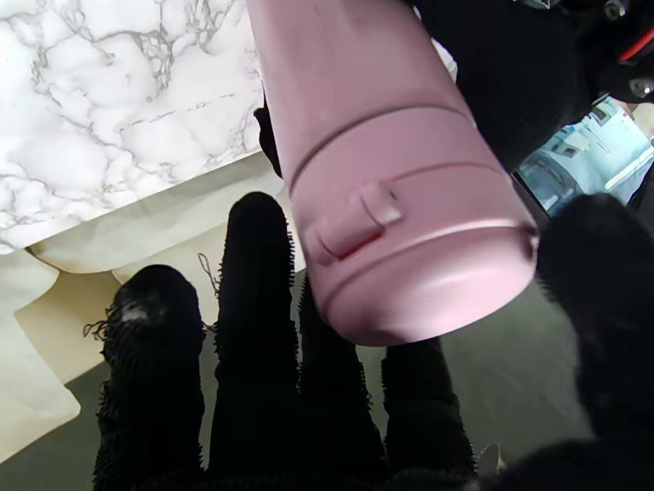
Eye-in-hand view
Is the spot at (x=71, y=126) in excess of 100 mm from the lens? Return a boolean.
True
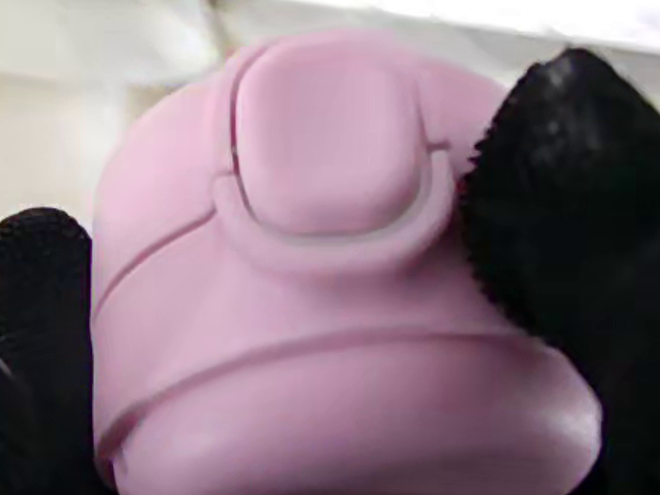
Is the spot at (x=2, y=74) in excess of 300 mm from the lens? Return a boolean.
True
